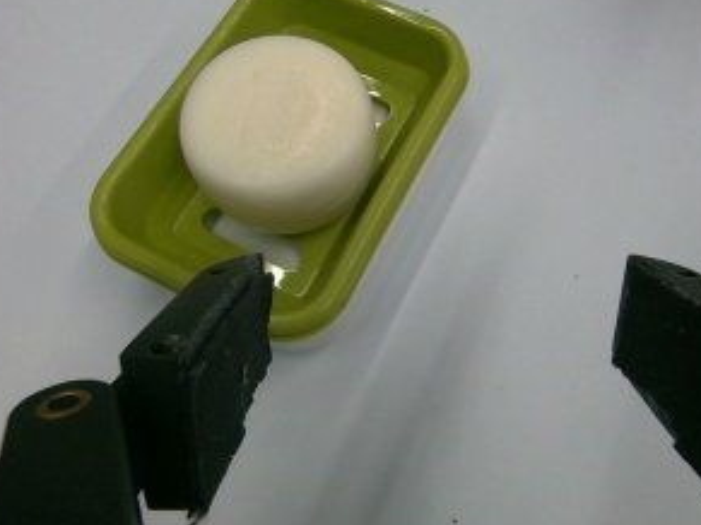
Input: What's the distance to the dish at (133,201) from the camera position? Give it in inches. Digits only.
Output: 7.3
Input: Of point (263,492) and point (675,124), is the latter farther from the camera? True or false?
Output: true
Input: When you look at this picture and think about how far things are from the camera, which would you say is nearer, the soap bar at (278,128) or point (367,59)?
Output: soap bar at (278,128)
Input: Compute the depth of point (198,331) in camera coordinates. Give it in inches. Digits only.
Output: 2.9
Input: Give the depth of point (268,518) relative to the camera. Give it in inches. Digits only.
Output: 6.9
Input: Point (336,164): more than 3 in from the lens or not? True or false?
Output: true
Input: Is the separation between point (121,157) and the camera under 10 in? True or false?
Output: true
